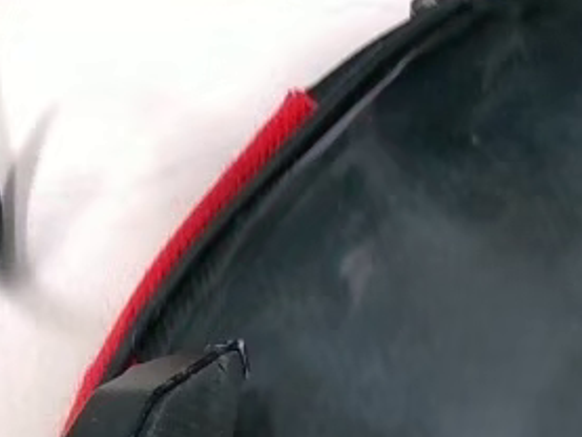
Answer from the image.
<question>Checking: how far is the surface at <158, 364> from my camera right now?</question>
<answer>Roughly 92 millimeters.</answer>
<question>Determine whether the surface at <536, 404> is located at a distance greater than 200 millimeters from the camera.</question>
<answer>No.</answer>
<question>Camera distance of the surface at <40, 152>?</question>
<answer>Roughly 157 millimeters.</answer>
